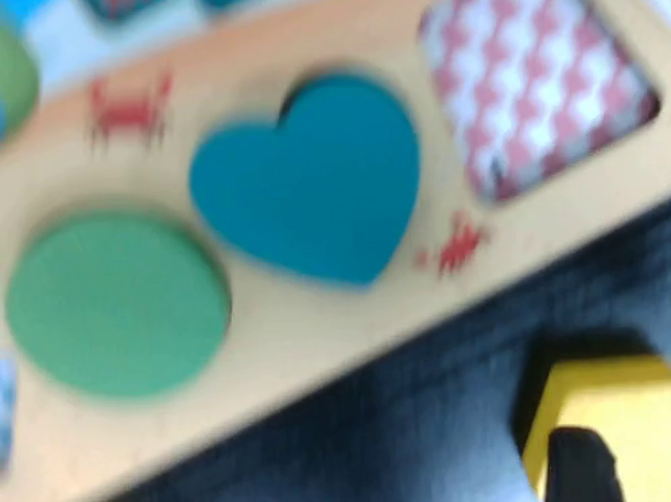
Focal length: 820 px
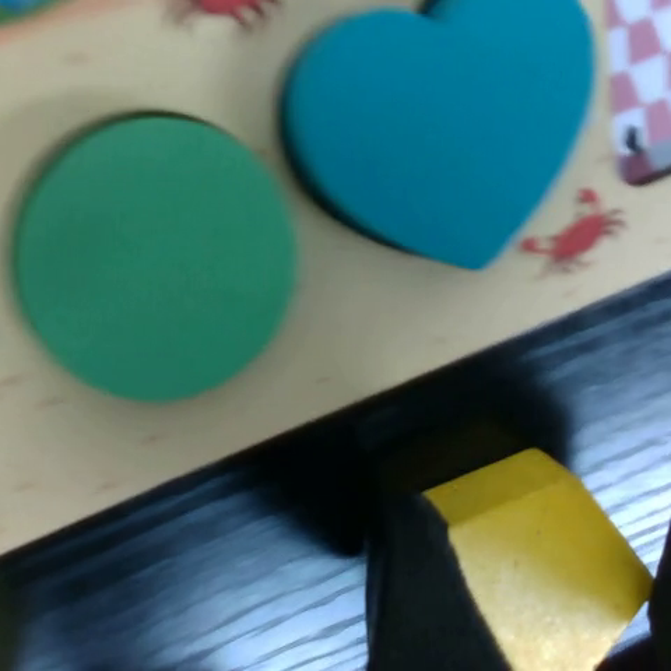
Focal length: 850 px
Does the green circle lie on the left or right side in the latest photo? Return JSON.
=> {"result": "left"}
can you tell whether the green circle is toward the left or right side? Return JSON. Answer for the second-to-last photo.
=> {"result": "left"}
